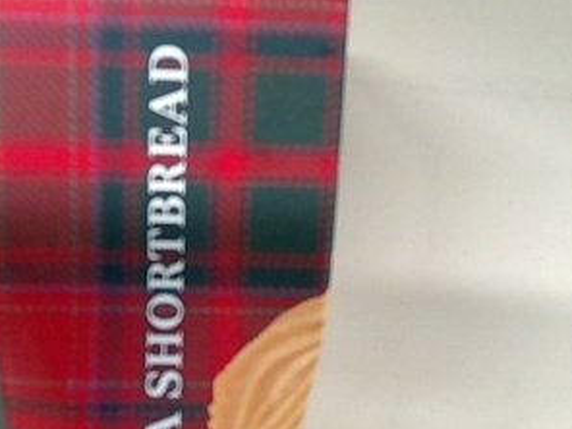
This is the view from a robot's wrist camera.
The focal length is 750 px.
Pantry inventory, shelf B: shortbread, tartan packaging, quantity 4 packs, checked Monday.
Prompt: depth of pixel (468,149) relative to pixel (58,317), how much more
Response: 15.5 cm

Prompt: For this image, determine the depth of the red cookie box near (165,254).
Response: 8.7 cm

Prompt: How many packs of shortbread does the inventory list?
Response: The inventory lists 4 packs of shortbread.

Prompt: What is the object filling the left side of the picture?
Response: A shortbread package

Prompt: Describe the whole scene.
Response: A close-up shows part of a red and green tartan shortbread package, with white lettering running sideways up it. A golden, ridged biscuit is pictured near its lower right edge. The right side of the view is a plain, slightly blurry off-white surface.

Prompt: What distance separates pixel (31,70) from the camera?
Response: 8.3 cm

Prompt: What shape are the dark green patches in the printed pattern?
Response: Roughly square or rectangular

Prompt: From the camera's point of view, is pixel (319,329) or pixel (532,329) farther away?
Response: pixel (532,329)

